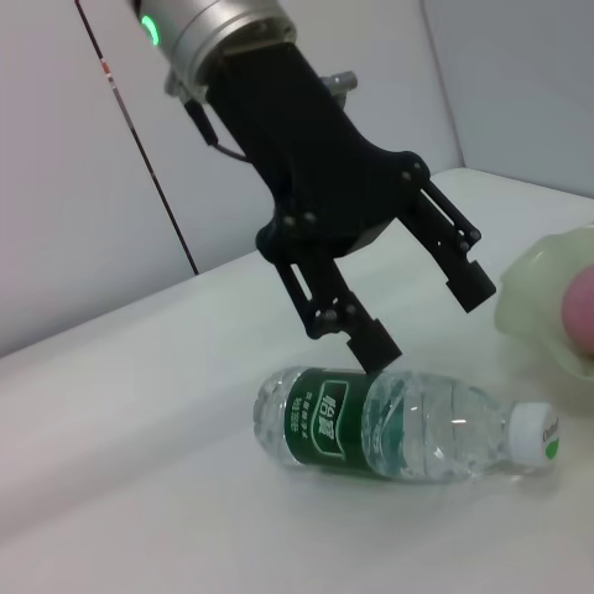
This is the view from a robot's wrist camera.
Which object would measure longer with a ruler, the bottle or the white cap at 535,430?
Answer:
the bottle
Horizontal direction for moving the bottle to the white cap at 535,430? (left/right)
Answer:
right
